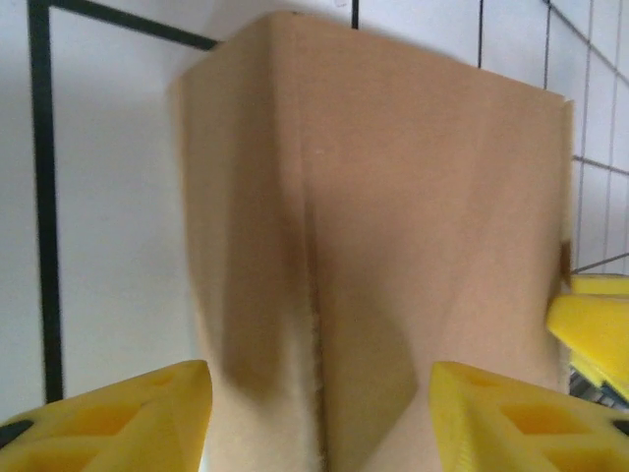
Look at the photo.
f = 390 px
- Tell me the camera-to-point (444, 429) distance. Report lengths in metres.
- I'd say 0.083 m.
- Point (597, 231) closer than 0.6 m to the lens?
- yes
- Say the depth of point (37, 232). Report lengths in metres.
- 0.085 m.
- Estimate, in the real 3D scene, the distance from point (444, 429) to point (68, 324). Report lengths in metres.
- Around 0.088 m.
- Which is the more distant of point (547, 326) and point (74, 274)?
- Point (547, 326) is the more distant one.
